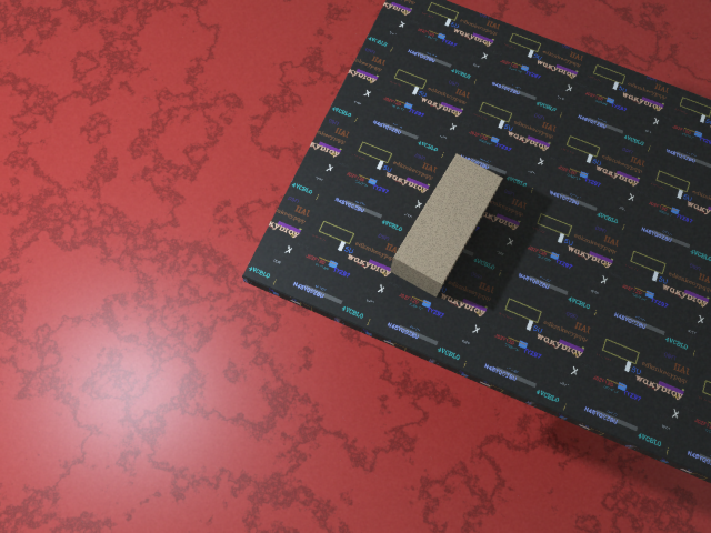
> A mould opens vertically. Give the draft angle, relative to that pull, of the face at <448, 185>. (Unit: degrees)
90
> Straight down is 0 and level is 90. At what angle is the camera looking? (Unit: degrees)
20
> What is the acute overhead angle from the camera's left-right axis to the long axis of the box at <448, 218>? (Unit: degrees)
60
